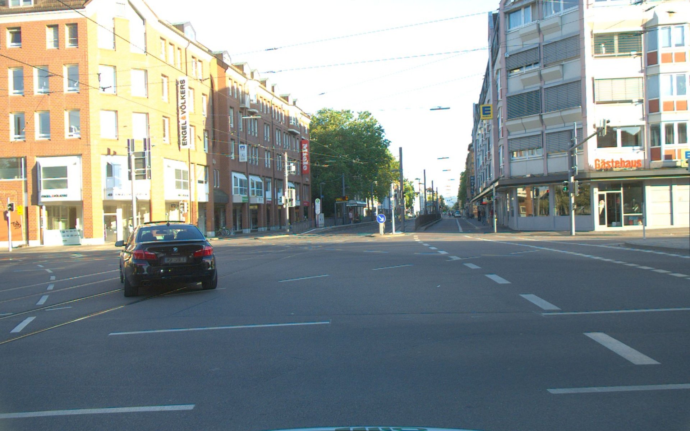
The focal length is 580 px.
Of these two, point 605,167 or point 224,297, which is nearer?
point 224,297

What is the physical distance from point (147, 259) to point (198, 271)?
3.17ft

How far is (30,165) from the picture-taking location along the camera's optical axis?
43900mm

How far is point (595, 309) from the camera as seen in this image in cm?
878

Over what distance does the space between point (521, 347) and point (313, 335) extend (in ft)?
8.54

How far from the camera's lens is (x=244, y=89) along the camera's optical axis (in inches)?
2606

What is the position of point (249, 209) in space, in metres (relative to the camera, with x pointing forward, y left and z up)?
(66.34, 11.60, 0.30)

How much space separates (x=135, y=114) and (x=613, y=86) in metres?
35.1

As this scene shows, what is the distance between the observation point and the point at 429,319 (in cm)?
843

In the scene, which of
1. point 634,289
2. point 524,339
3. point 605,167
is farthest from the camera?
point 605,167

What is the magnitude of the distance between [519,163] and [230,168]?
102 ft

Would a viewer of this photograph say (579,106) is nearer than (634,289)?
No

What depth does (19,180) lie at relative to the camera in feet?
143

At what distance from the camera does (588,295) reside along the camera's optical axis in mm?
9954

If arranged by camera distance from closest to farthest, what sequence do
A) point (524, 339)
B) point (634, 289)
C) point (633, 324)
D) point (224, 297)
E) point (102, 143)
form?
1. point (524, 339)
2. point (633, 324)
3. point (634, 289)
4. point (224, 297)
5. point (102, 143)

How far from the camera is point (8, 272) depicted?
19916 millimetres

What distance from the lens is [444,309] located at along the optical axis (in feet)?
30.4

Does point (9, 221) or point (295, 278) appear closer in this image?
point (295, 278)

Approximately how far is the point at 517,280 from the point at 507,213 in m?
39.6

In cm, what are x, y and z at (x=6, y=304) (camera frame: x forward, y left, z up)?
(1215, 721, -184)

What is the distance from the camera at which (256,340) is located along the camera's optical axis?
7481 mm

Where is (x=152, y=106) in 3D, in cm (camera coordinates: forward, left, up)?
(4625, 1579, 798)

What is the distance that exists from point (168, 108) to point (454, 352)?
4574 centimetres
